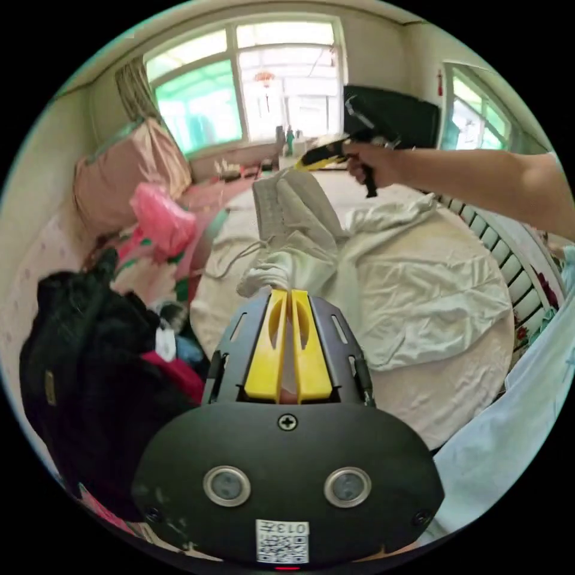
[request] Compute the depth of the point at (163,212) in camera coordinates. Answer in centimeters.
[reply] I'd estimate 56.8 centimeters.
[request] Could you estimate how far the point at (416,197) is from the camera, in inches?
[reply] It's about 28.9 inches away.
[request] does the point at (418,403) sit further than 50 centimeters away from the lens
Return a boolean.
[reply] false
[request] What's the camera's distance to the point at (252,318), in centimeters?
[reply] Estimated at 9.4 centimeters.
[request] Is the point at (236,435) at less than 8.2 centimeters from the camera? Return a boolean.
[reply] true
